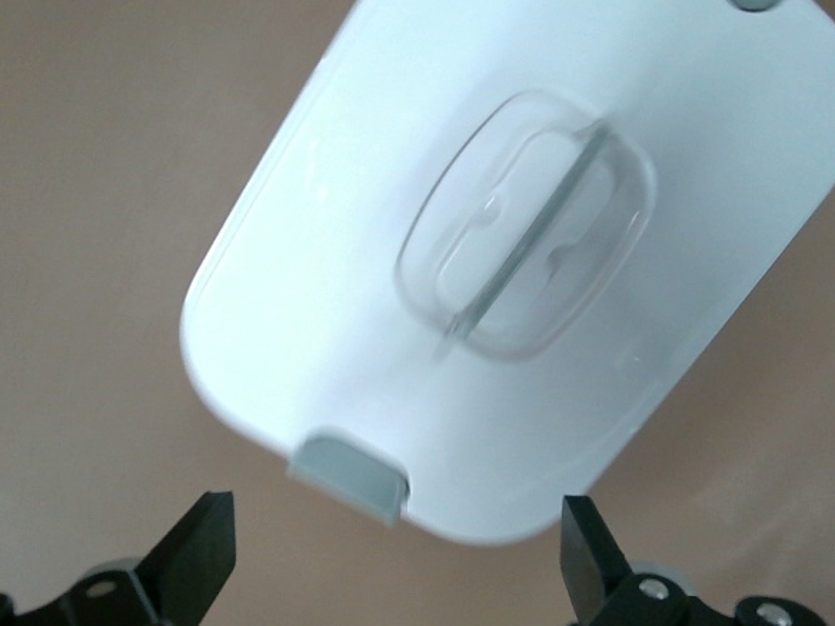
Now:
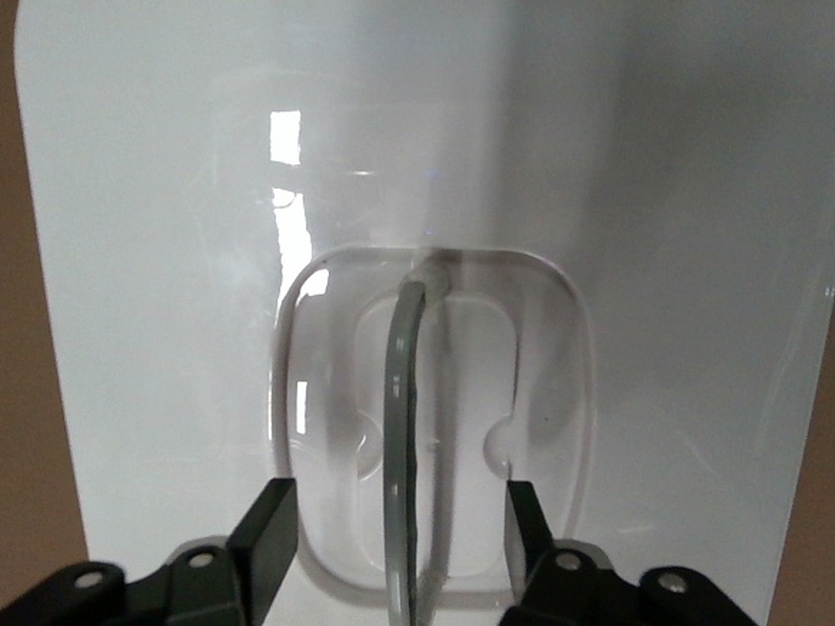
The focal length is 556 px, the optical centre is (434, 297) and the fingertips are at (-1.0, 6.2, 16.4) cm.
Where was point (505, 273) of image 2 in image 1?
[625, 164]
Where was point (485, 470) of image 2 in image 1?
[543, 266]
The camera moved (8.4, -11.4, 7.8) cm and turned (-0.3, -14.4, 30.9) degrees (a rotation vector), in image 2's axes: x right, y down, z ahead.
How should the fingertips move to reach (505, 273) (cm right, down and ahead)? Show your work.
Match in image 1: (625, 164)
Lens distortion: small
Without the rotation = (625, 164) rotated by (0.3, 14.4, -30.9) degrees = (679, 19)
Disparity in y = 19 - 273 = -254 px
Pixels from centre = 19 - 297 = -278 px
Depth = (focal length * move down - pixels from centre * move ahead) / disparity = (556 * (-11.4) - (-278) * 7.8) / (-254) = (-6338.4 - (-2168.4)) / (-254) = -4170 / (-254) = 16.4 cm
Right of the camera = (x - centre x) * depth / focal length = (505 - 434) * 16.4 / 556 = 2.1 cm
Down from the camera = (y - centre y) * depth / focal length = (273 - 297) * 16.4 / 556 = -0.7 cm
From the fingertips = (right, down, depth) - fingertips = (2.1, -0.7, 16.4) - (-1.0, 6.2, 16.4) = (3.1, -6.9, 0.0) cm
Would the fingertips close on that exact spot? no
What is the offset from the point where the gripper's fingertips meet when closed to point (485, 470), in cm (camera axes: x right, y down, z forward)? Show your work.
Match in image 1: (543, 266)
Lens distortion: small
Without the rotation = (543, 266) rotated by (0.3, 14.4, -30.9) degrees = (656, 166)
Disparity in y = 166 - 470 = -304 px
Pixels from centre = 166 - 297 = -131 px
Depth = (focal length * move down - pixels from centre * move ahead) / disparity = (556 * (-11.4) - (-131) * 7.8) / (-304) = (-6338.4 - (-1021.8)) / (-304) = -5316.6 / (-304) = 17.5 cm
Right of the camera = (x - centre x) * depth / focal length = (485 - 434) * 17.5 / 556 = 1.6 cm
Down from the camera = (y - centre y) * depth / focal length = (470 - 297) * 17.5 / 556 = 5.4 cm
From the fingertips = (right, down, depth) - fingertips = (1.6, 5.4, 17.5) - (-1.0, 6.2, 16.4) = (2.6, -0.8, 1.1) cm
Would the fingertips close on that exact spot? maybe
